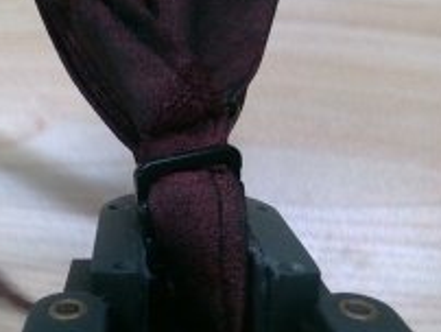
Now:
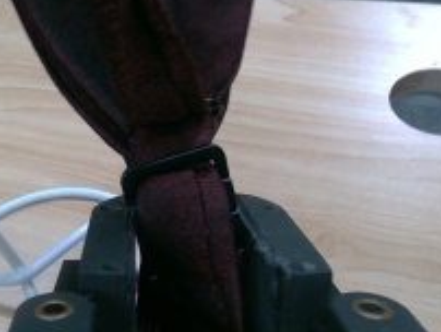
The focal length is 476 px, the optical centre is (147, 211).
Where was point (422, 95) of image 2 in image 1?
out of view
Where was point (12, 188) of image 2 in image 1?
out of view
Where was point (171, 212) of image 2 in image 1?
moved
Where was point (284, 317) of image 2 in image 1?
on the gripper
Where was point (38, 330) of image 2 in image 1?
on the gripper
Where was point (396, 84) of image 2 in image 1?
out of view
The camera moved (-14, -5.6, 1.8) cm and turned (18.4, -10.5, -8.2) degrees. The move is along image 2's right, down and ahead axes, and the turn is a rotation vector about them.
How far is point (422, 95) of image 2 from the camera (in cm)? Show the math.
Same point in image 1: out of view, so can't triangulate
Estimated depth ~ 26.3 cm
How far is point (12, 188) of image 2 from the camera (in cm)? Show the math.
Same point in image 1: out of view, so can't triangulate
Estimated depth ~ 27.4 cm
